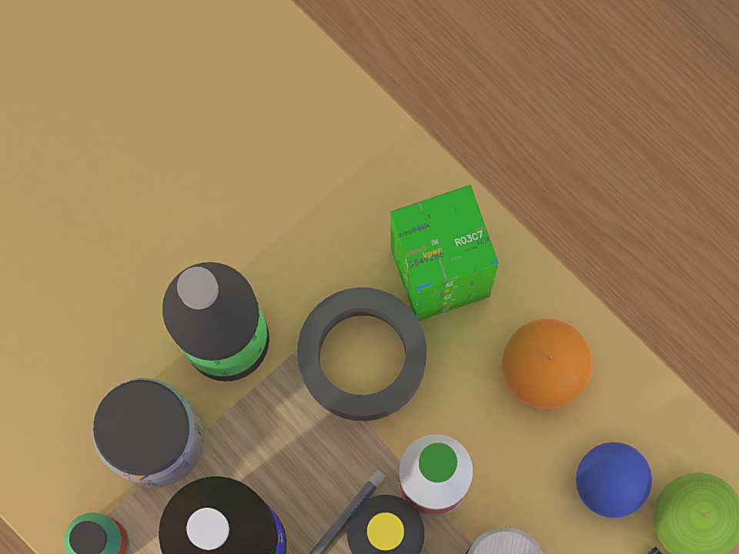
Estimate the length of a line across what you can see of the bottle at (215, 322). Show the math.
Real span ≈ 7.3 cm
Edges: (179, 347), (255, 296)
Apparent span = sqrt((255 - 179)^2 + (347 - 296)^2) = 92 px
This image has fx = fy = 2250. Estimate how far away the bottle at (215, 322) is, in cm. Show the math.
Distance from the camera = focal length * real span / apparent span = 2250 * 7.3 / 92 = 178.5 cm
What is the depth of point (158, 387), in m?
1.867
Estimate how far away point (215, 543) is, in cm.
165.5
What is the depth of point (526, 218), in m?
2.673
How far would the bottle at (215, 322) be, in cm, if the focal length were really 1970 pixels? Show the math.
Distance from the camera = focal length * real span / apparent span = 1970 * 7.3 / 92 = 156.3 cm
